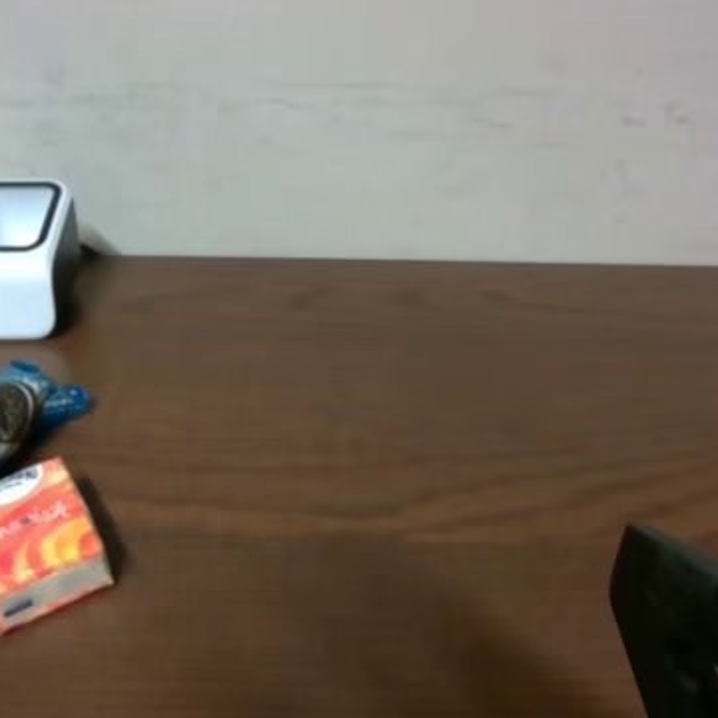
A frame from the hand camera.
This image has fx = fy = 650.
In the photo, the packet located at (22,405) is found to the left of the gripper.
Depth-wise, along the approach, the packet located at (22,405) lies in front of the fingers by 241 millimetres.
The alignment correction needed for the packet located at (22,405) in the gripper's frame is 141 millimetres to the left and 102 millimetres down.
